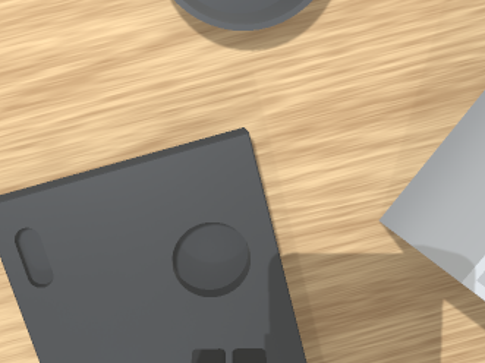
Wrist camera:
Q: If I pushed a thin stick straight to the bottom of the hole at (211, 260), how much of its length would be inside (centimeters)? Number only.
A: 0.7
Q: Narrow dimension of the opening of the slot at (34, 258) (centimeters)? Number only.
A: 0.8
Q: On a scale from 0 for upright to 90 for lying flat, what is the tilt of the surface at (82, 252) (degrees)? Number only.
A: 90
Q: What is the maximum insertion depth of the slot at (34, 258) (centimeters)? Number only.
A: 0.4
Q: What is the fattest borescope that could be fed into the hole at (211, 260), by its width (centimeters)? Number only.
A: 2.5
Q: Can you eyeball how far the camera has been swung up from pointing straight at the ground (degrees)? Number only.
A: 13
